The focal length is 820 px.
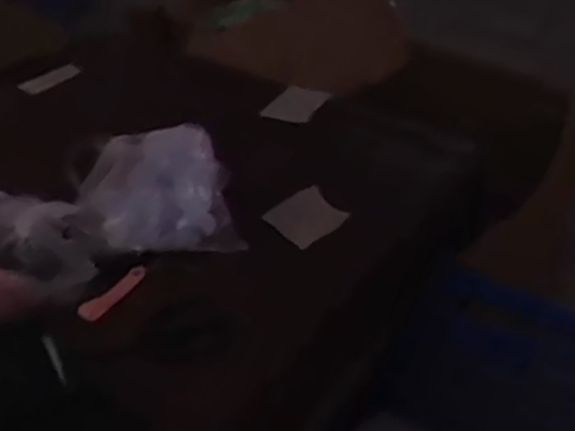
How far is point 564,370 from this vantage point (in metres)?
1.374

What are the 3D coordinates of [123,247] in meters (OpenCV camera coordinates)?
(-0.190, 0.036, 0.971)

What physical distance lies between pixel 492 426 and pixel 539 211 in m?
0.404

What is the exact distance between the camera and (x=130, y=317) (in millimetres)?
940

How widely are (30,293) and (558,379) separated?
898mm

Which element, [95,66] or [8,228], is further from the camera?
[95,66]

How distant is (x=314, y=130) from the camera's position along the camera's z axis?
1331 millimetres

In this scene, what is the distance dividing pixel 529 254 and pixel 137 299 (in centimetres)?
90.6

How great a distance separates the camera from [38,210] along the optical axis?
981 mm

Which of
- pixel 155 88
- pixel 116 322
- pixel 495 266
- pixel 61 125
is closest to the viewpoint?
pixel 116 322

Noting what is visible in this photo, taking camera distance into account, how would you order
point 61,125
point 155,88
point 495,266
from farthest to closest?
point 495,266, point 155,88, point 61,125

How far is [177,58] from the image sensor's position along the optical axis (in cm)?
136.5

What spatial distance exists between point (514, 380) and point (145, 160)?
0.752m

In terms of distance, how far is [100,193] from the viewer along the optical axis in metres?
1.003

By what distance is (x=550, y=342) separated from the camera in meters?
1.332

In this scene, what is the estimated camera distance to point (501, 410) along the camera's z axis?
1409mm

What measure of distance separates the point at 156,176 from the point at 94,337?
206mm

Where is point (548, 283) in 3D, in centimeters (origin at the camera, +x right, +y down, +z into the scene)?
(53.3, 14.0, 166.5)

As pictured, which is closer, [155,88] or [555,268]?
[155,88]

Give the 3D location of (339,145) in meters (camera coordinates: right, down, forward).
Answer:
(0.089, -0.118, 1.397)

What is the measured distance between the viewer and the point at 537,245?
1580mm

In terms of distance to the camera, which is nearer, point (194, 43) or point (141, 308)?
point (141, 308)

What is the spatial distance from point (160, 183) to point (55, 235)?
13.3cm
